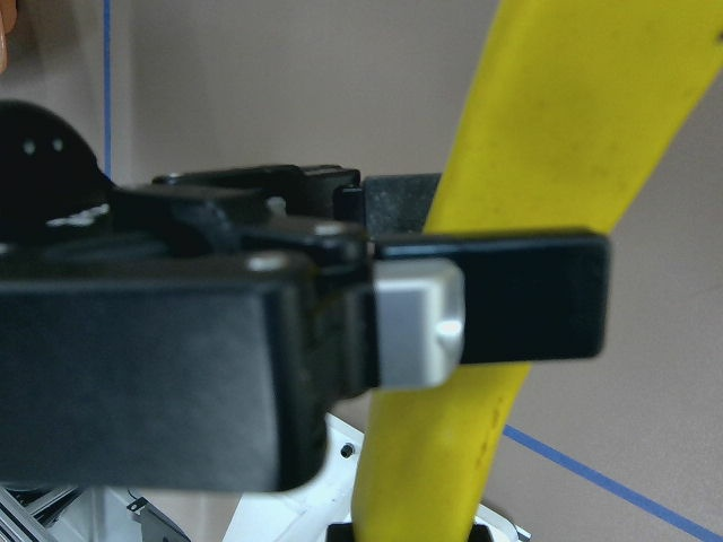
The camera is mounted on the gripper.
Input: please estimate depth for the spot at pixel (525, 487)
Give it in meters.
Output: Approximately 0.407 m
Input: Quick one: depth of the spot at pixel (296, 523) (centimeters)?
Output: Approximately 50.9 cm
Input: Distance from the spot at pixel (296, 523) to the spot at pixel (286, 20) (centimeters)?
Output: Approximately 45.3 cm
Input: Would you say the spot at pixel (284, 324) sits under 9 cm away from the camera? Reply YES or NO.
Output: YES
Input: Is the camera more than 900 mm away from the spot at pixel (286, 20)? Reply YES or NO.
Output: NO
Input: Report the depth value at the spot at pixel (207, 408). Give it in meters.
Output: Approximately 0.068 m
